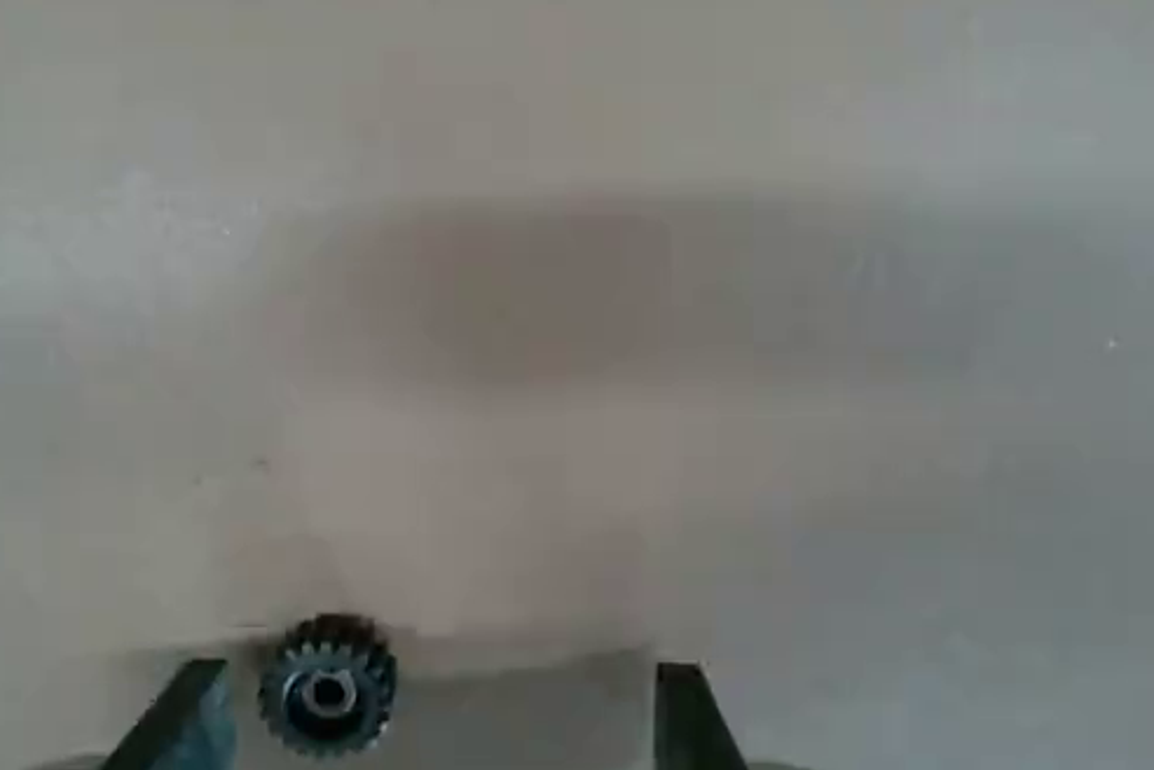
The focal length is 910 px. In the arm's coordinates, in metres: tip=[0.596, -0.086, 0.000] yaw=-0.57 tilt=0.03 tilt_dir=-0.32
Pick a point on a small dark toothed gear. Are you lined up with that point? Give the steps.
Small dark toothed gear: pixel (328, 689)
Going straight down, the gripper lands at: (447, 687)
Error right in the image ≈ -0.019 m
Error up in the image ≈ 0.003 m
Image right, in the arm's axes = (cos(yaw), sin(yaw)) = (cos(-0.57), sin(-0.57)) = (0.842, -0.540)
Image up, in the arm's axes = (-sin(yaw), cos(yaw)) = (0.540, 0.842)
Move = error right × image right + error up × image up = -0.019 × (0.842, -0.540) + 0.003 × (0.540, 0.842) = (-0.014, 0.013) m
Target = tip + move = (0.596, -0.086) + (-0.014, 0.013) = (0.582, -0.073) m
Length of the move = √((-0.014)² + 0.013²) = 0.019 m
Lined up (within 0.02 m)? 0.019 < 0.02, so yes
